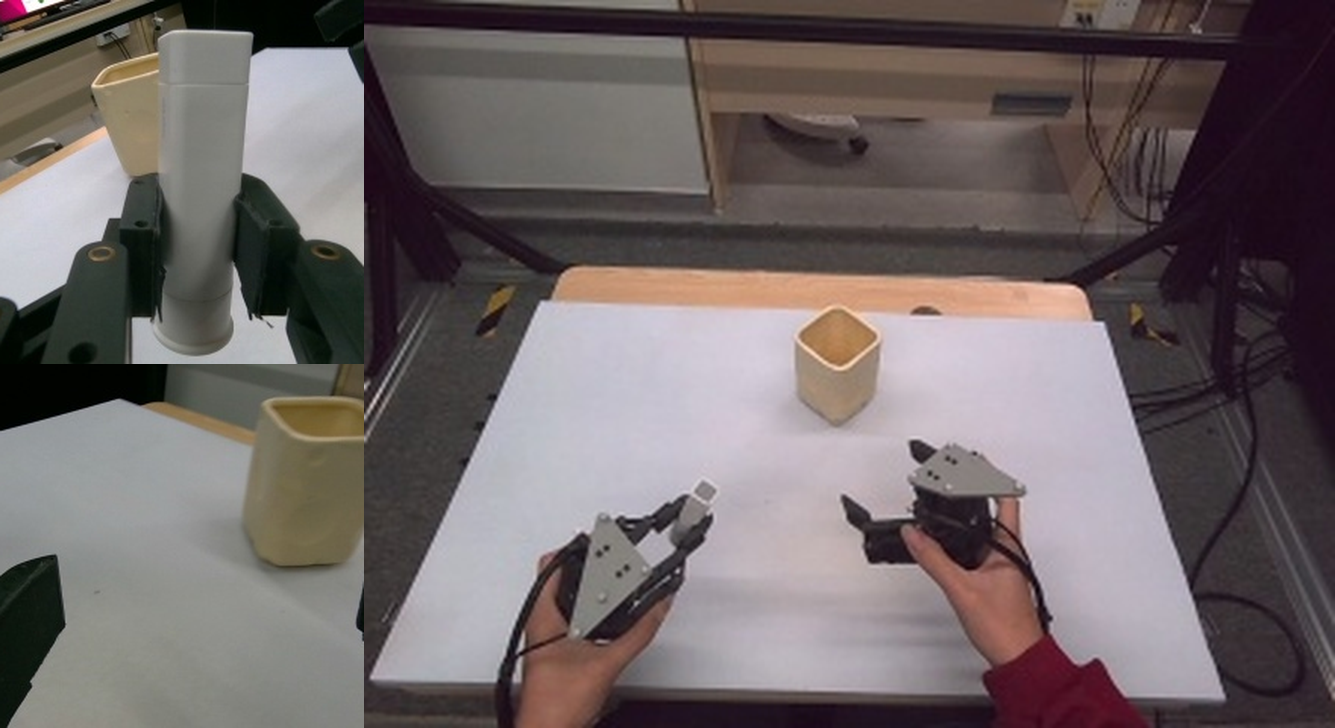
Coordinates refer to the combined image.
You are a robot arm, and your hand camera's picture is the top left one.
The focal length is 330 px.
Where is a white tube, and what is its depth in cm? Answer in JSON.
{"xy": [202, 190], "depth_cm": 8.8}
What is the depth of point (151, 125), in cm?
32.1
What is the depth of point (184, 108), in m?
0.083
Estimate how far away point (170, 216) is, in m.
0.093
